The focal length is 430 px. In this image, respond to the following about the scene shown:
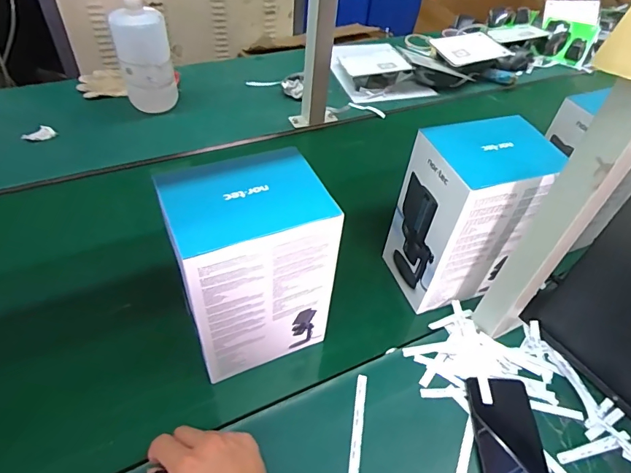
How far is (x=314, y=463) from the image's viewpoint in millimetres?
462

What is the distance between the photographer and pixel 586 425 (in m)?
0.512

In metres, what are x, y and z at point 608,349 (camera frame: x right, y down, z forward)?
(0.395, 0.152, 0.570)

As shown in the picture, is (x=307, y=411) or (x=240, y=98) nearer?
(x=307, y=411)

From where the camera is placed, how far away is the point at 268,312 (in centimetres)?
46.2

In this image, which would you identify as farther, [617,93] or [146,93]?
[146,93]

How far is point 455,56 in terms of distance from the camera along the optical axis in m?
1.114

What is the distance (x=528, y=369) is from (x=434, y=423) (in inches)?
6.02

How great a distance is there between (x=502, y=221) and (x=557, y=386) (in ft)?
0.755

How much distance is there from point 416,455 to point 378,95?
808 millimetres

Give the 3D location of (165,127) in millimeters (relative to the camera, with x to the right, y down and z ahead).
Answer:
(-325, -237, 960)

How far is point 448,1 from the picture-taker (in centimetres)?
215.5

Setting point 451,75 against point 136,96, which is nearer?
point 136,96

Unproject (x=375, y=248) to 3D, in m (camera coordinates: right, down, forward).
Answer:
(0.101, 0.020, 0.727)

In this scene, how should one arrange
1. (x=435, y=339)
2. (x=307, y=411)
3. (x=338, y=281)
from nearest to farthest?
(x=307, y=411) < (x=435, y=339) < (x=338, y=281)

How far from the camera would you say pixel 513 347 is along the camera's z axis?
578mm

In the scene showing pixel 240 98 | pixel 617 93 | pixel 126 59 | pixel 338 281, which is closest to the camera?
pixel 617 93

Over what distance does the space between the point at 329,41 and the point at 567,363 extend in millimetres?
657

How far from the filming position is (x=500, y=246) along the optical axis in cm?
55.3

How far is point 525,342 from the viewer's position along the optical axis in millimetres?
584

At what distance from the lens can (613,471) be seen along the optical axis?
0.475 meters

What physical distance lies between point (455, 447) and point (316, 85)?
0.677 meters

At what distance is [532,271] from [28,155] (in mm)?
950
